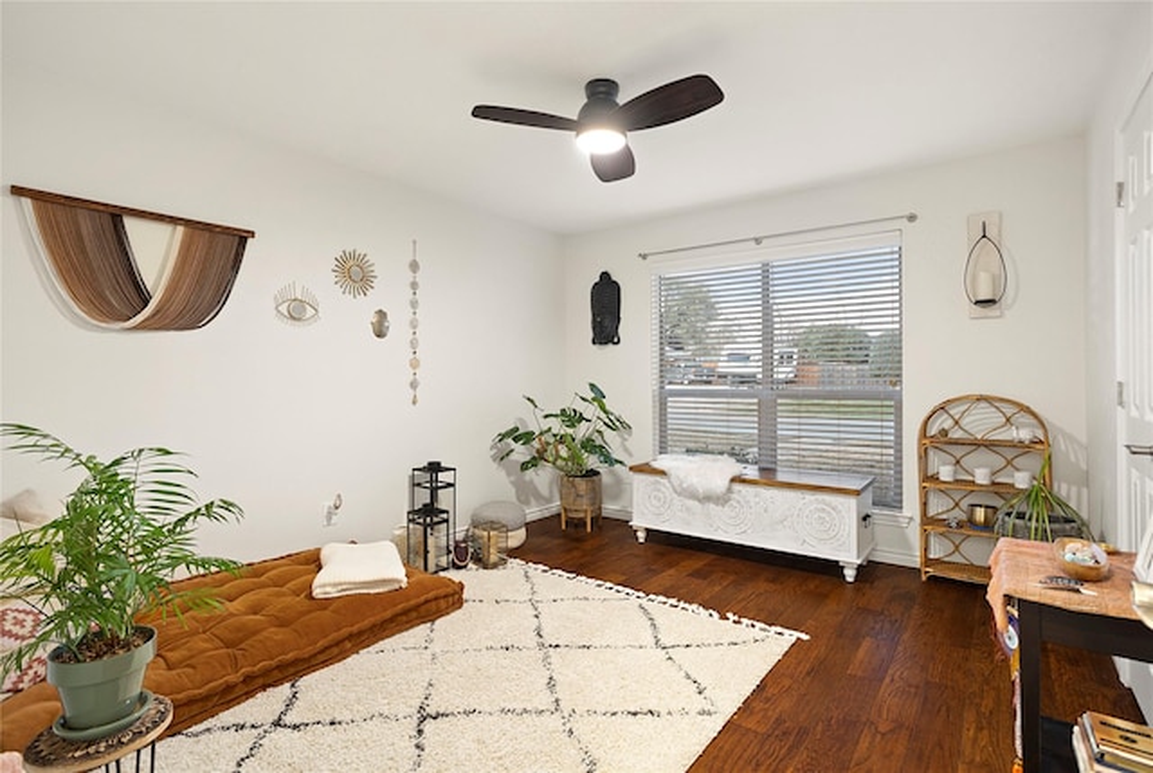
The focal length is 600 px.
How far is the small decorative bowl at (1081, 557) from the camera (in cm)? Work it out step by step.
Edges: (1055, 560), (1109, 560)
Actual size ≈ 14.8 cm
Size in pixels = 1109 − 1055 = 54 px
Depth = focal length × actual size / size in pixels = 600 × 14.8 / 54 = 164.4 cm
